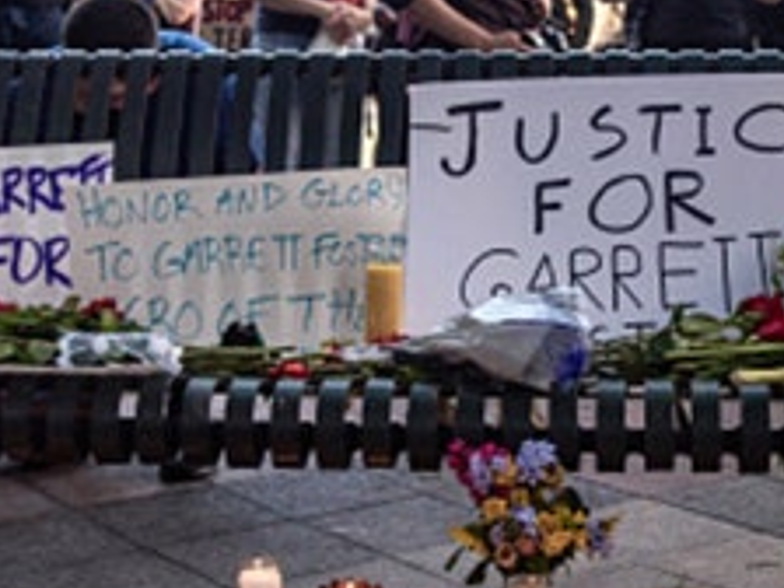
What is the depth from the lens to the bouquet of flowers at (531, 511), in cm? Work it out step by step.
Edge pixels: (451, 529), (614, 528)
Actual size across the view ≈ 25.6 cm
Size in the image = sqrt((614 - 451)^2 + (529 - 528)^2) = 163 px
Focal length ≈ 1880 px
Distance from the camera = focal length * actual size / size in the image = 1880 * 25.6 / 163 = 295.3 cm
